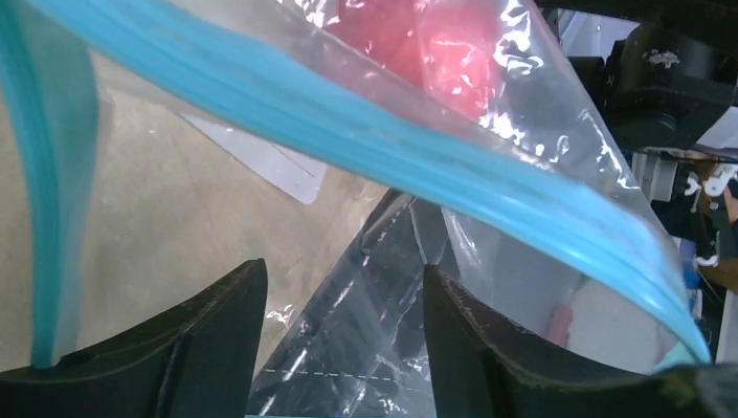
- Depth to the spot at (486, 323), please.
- Looks like 9.4 centimeters.
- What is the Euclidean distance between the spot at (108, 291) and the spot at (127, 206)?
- About 2.9 centimeters.
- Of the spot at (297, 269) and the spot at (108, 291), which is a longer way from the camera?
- The spot at (297, 269) is the more distant one.
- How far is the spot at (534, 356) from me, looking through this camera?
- About 7.6 centimeters from the camera.
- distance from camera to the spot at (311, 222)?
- It's about 22.3 centimeters away.
